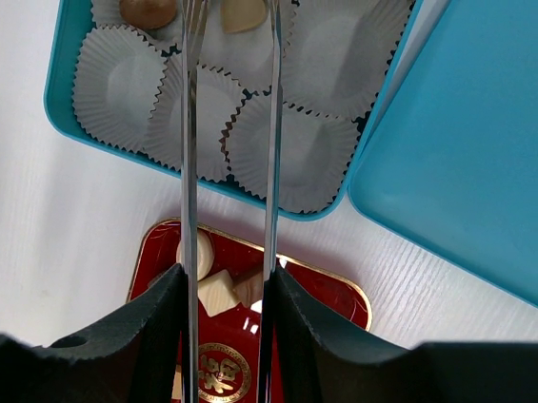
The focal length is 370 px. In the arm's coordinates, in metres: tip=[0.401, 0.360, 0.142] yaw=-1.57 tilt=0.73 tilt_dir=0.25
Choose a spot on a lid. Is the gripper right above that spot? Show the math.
Lid: at (446, 176)
Spot straight below the gripper: (267, 225)
Gap right in the picture ≈ 0.112 m
Gap up in the picture ≈ 0.036 m
Picture right, in the arm's axes = (cos(yaw), sin(yaw)) = (cos(-1.57), sin(-1.57)) = (0.001, -1.000)
Picture up, in the arm's axes = (-sin(yaw), cos(yaw)) = (1.000, 0.001)
Move = gap right × picture right + gap up × picture up = 0.112 × (0.001, -1.000) + 0.036 × (1.000, 0.001) = (0.036, -0.112) m
Target = tip + move = (0.401, 0.360) + (0.036, -0.112) = (0.437, 0.248) m
Distance to move = √(0.036² + (-0.112)²) = 0.118 m
Lined up (within 0.02 m)? 0.118 ≥ 0.02, so no
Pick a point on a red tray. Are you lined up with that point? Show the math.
Red tray: at (228, 335)
Spot straight below the gripper: (267, 225)
Gap right in the picture ≈ -0.029 m
Gap up in the picture ≈ -0.088 m
Picture right, in the arm's axes = (cos(yaw), sin(yaw)) = (cos(-1.57), sin(-1.57)) = (0.001, -1.000)
Picture up, in the arm's axes = (-sin(yaw), cos(yaw)) = (1.000, 0.001)
Move = gap right × picture right + gap up × picture up = -0.029 × (0.001, -1.000) + (-0.088) × (1.000, 0.001) = (-0.088, 0.029) m
Target = tip + move = (0.401, 0.360) + (-0.088, 0.029) = (0.313, 0.389) m
Distance to move = √((-0.088)² + 0.029²) = 0.093 m
Lined up (within 0.02 m)? 0.093 ≥ 0.02, so no
